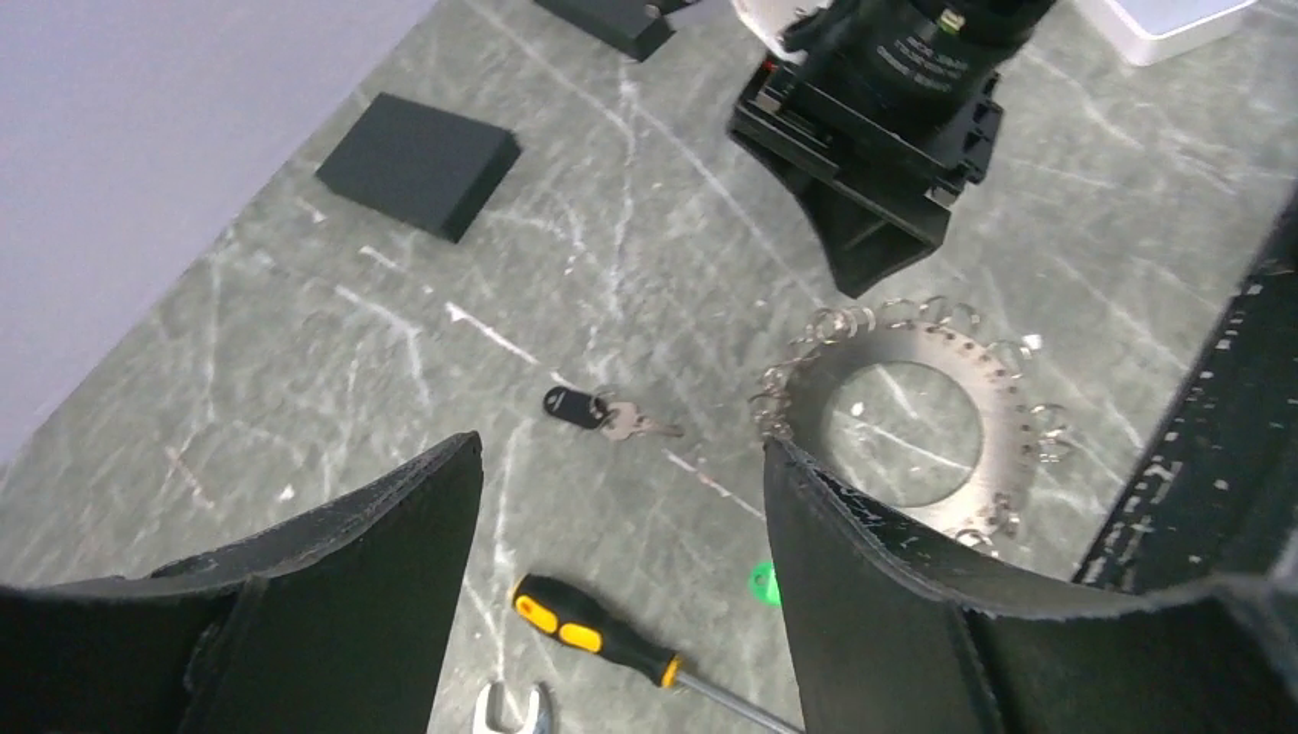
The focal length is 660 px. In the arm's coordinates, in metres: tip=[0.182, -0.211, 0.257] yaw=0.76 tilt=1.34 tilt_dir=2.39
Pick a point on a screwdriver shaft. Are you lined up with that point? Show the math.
Screwdriver shaft: at (723, 696)
Where the gripper would land, going straight down: (746, 591)
Gap right in the picture: about -0.014 m
Gap up in the picture: about -0.053 m
Picture right, in the arm's axes = (cos(yaw), sin(yaw)) = (cos(0.76), sin(0.76)) = (0.725, 0.689)
Picture up, in the arm's axes = (-sin(yaw), cos(yaw)) = (-0.689, 0.725)
Move = gap right * picture right + gap up * picture up = -0.014 * (0.725, 0.689) + (-0.053) * (-0.689, 0.725) = (0.026, -0.048) m
Goal = tip + move = (0.182, -0.211) + (0.026, -0.048) = (0.208, -0.259) m
Length of the move = sqrt(0.026^2 + (-0.048)^2) = 0.055 m
Lined up (within 0.02 m)? 0.055 >= 0.02, so no
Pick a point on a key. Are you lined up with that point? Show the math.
Key: at (628, 421)
Where the gripper would land, going straight down: (746, 591)
Gap right in the picture: about -0.069 m
Gap up in the picture: about 0.106 m
Picture right, in the arm's axes = (cos(yaw), sin(yaw)) = (cos(0.76), sin(0.76)) = (0.725, 0.689)
Picture up, in the arm's axes = (-sin(yaw), cos(yaw)) = (-0.689, 0.725)
Move = gap right * picture right + gap up * picture up = -0.069 * (0.725, 0.689) + 0.106 * (-0.689, 0.725) = (-0.123, 0.029) m
Goal = tip + move = (0.182, -0.211) + (-0.123, 0.029) = (0.059, -0.182) m
Length of the move = sqrt((-0.123)^2 + 0.029^2) = 0.126 m
Lined up (within 0.02 m)? 0.126 >= 0.02, so no
